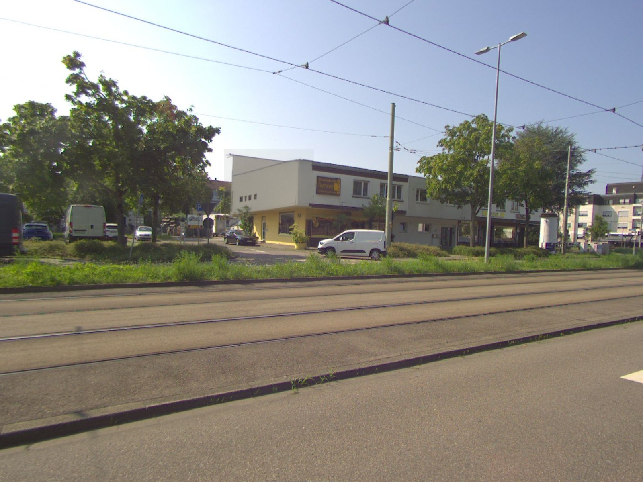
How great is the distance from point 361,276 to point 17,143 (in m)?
18.3

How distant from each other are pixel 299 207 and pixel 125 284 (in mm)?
27399

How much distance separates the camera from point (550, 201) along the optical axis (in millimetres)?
63524

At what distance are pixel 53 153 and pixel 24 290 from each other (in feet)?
34.1

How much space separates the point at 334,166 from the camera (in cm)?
3423

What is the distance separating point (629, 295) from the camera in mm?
11776

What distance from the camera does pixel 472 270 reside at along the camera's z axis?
16.8 meters

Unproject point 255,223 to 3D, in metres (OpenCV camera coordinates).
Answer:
(-7.40, -1.86, 43.75)

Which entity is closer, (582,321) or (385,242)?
(582,321)

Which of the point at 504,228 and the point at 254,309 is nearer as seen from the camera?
the point at 254,309

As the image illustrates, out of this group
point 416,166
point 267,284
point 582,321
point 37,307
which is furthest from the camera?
point 416,166

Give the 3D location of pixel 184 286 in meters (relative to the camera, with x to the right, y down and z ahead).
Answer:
(-3.30, 1.06, 9.36)

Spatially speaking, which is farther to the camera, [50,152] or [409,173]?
[409,173]

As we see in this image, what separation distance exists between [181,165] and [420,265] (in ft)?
48.4

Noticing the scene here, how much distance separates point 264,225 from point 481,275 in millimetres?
29313

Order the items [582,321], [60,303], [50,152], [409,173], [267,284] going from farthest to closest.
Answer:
1. [409,173]
2. [50,152]
3. [267,284]
4. [582,321]
5. [60,303]

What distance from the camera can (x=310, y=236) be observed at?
3546 centimetres

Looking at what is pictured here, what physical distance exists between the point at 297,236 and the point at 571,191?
52.3 metres

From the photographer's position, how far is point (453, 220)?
46.2m

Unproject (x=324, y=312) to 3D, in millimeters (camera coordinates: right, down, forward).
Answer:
(54, 1272, 7359)

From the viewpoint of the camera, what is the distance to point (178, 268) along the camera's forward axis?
1030cm

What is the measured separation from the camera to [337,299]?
8.69 m

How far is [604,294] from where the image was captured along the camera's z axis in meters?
11.8
